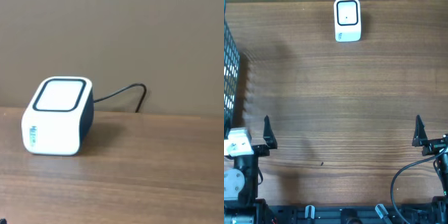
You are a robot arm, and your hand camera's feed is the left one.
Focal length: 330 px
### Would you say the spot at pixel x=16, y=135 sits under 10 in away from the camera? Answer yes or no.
No

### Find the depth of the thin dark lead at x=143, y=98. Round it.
Approx. 63 cm

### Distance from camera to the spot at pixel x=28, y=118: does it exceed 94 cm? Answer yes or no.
No

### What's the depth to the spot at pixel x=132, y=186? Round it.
Approx. 43 cm

